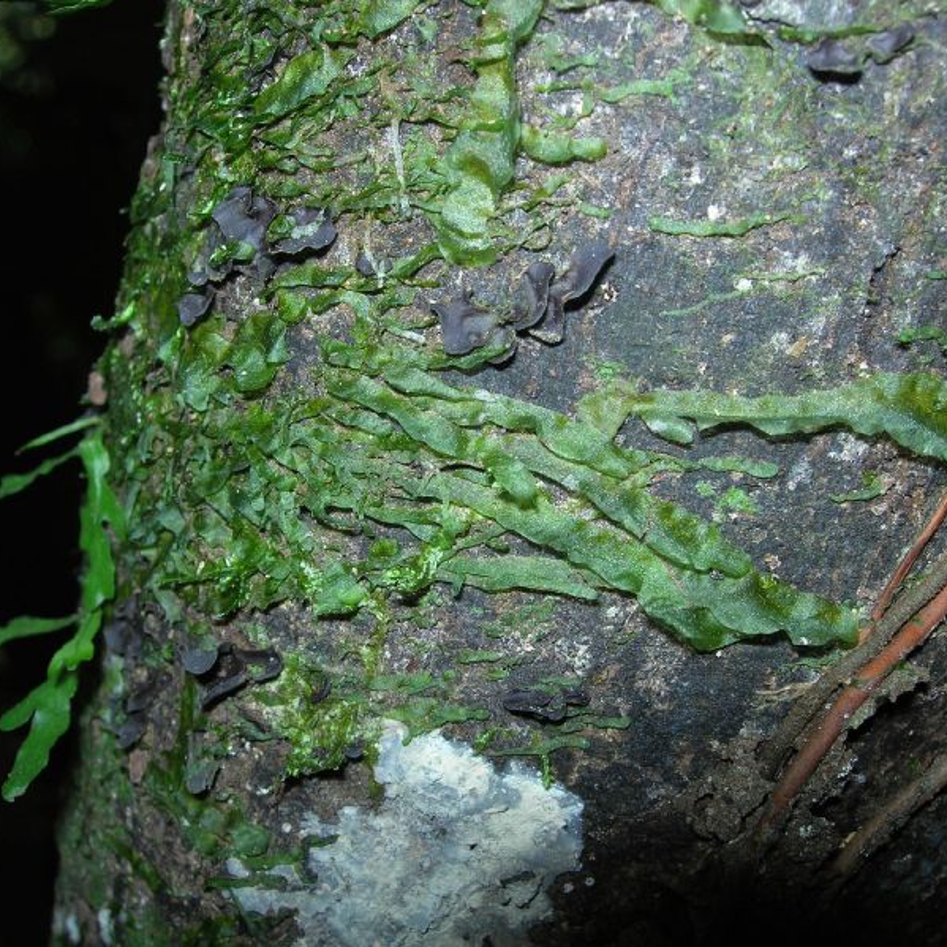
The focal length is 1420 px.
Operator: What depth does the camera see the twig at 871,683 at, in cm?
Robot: About 21.9 centimetres.
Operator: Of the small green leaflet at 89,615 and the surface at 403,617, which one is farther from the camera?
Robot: The small green leaflet at 89,615.
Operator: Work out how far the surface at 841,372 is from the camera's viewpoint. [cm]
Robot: About 20.5 centimetres.
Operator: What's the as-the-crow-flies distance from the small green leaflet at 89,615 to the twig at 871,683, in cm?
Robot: About 13.7 centimetres.
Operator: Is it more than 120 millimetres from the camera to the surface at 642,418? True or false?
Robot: True.
